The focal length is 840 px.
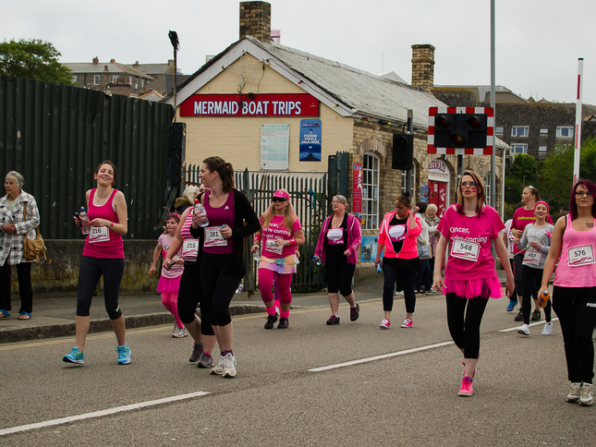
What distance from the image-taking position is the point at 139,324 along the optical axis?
11.6 meters

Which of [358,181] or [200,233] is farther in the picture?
[358,181]

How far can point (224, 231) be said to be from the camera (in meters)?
7.27

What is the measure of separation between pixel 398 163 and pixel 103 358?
9.61 meters

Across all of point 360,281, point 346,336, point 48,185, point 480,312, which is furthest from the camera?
point 360,281

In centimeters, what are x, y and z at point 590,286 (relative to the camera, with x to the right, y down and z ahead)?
(232, 50, 663)

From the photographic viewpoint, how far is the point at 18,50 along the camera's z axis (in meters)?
73.2

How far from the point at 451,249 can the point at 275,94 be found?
1588 cm

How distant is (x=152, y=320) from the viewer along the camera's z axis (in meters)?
11.8

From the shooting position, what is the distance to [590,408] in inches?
260

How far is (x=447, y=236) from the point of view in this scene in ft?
24.1

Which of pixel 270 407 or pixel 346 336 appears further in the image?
pixel 346 336

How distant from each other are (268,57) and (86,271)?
15.8m

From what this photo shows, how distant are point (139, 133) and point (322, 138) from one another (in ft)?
24.5

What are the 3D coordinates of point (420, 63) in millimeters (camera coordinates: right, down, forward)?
(5183, -6766, 35214)

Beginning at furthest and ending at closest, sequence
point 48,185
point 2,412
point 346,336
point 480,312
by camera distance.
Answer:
1. point 48,185
2. point 346,336
3. point 480,312
4. point 2,412

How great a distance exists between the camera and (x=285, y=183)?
1737 cm

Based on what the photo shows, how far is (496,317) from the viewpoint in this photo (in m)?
13.4

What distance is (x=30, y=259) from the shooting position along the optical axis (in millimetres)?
10808

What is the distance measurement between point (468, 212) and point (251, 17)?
1845cm

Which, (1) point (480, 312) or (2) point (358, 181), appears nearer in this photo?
(1) point (480, 312)

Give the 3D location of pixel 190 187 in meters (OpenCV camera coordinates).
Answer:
(-1.23, -0.41, 9.56)

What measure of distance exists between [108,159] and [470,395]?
31.1ft
